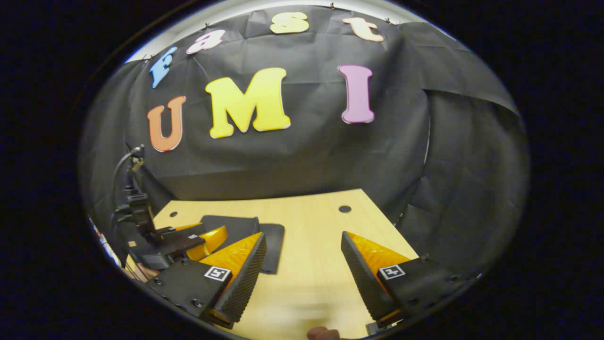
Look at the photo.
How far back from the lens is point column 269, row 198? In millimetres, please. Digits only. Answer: 683
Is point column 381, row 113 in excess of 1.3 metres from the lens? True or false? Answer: false
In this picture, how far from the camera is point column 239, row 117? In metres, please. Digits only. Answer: 0.518
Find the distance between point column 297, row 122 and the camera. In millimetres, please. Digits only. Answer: 537
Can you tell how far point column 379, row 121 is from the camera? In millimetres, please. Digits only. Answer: 550
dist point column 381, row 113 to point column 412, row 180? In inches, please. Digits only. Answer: 16.5
